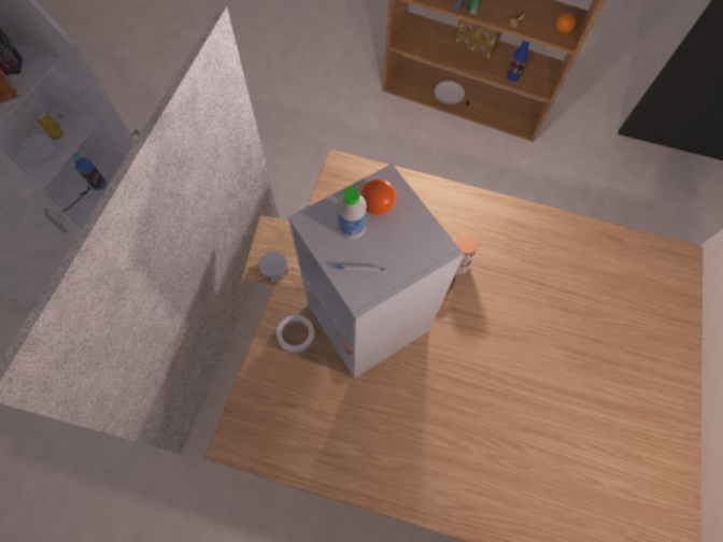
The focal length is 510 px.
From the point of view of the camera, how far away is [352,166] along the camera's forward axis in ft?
5.521

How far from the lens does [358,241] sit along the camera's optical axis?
1004 millimetres

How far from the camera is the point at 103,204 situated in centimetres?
107.0

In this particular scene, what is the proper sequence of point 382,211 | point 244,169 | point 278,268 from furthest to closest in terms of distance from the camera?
point 244,169 > point 278,268 > point 382,211

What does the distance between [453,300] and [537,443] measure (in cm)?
44.9

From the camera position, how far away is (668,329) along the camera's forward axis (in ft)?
4.801

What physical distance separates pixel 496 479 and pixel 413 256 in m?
0.680

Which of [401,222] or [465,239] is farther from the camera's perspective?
[465,239]

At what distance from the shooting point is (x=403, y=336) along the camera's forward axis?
130.7 centimetres

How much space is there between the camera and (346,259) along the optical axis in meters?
0.987

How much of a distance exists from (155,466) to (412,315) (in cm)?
128.0

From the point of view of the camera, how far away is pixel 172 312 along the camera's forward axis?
1.505 metres

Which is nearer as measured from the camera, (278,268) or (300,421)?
(300,421)

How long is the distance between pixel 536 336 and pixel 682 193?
1.563 m

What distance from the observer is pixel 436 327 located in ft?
4.771

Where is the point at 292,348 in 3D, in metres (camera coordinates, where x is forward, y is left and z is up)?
(1.396, 0.189, -0.213)

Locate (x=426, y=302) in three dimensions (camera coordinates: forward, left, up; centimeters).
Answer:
(115.1, -14.9, -7.2)
